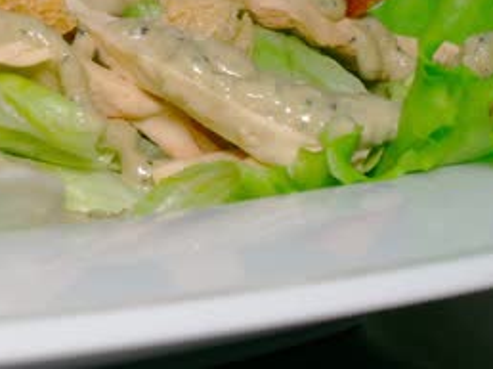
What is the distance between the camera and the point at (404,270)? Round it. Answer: Around 40 cm
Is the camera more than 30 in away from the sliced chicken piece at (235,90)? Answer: No
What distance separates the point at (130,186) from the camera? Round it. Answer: Around 48 cm
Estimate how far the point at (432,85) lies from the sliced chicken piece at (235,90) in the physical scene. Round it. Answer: Around 4 cm
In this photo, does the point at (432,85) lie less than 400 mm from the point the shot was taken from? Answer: No
